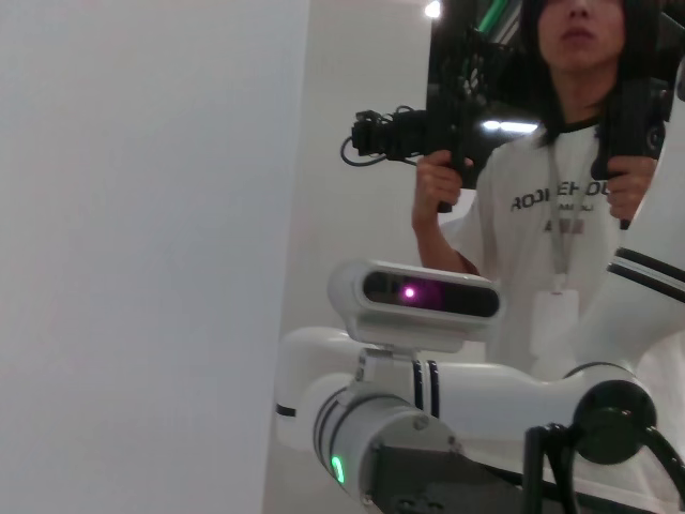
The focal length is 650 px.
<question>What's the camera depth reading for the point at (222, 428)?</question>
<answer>30.4 inches.</answer>
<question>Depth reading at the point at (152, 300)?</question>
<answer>30.6 inches.</answer>
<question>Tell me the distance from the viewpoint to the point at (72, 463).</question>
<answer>29.1 inches.</answer>
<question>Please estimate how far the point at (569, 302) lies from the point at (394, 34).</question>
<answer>32.1 inches.</answer>
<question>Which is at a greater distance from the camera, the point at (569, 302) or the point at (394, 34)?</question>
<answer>The point at (394, 34).</answer>
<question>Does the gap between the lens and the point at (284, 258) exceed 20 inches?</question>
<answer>Yep.</answer>
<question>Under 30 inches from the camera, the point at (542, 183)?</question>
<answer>Nope.</answer>
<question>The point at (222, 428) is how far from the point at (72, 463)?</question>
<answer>6.6 inches.</answer>
